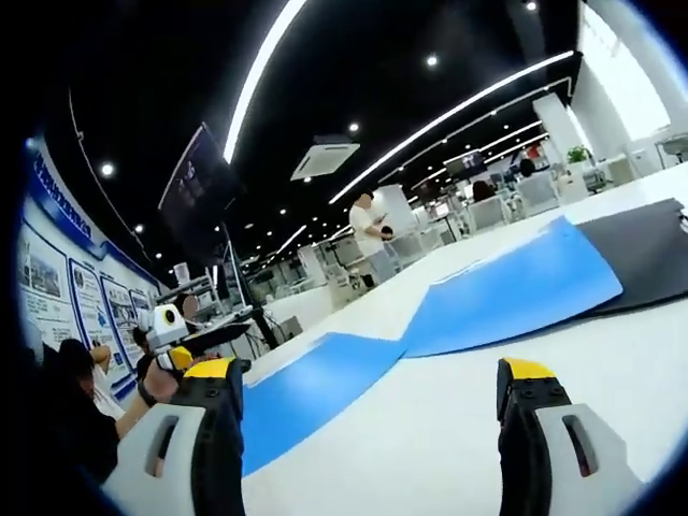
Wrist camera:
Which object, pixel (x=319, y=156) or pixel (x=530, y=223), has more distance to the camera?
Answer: pixel (x=319, y=156)
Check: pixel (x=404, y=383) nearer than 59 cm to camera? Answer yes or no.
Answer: yes
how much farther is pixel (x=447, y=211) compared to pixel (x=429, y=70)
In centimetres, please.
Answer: about 124 cm
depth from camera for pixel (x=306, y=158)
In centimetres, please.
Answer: about 312 cm
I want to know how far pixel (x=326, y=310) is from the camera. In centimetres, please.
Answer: about 222 cm
